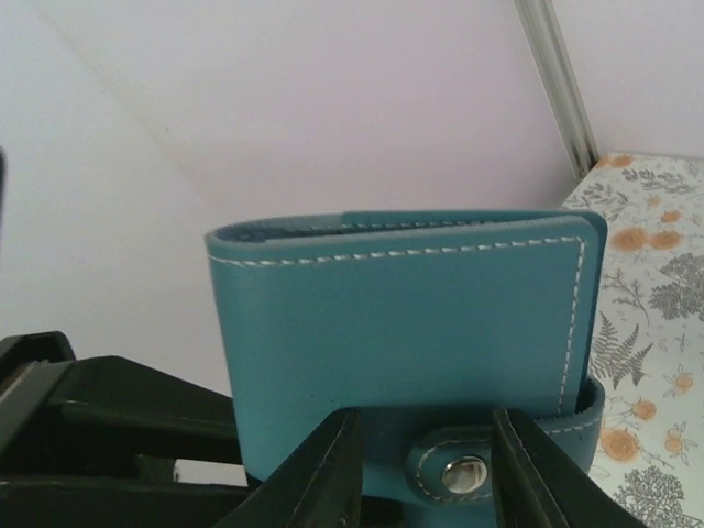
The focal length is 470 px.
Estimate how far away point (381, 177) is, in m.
0.526
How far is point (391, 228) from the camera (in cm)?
8.6
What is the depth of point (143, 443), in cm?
10.6
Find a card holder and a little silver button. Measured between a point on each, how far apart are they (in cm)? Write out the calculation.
Card holder: pixel (406, 314), depth ~ 8.6 cm
Little silver button: pixel (464, 475), depth ~ 9.8 cm
Gap across the image ~ 3.7 cm
Depth gap = 9.8 - 8.6 = 1.2 cm
Distance = sqrt(gap across the image**2 + depth gap**2) = sqrt(3.7**2 + 1.2**2) = 3.9 cm
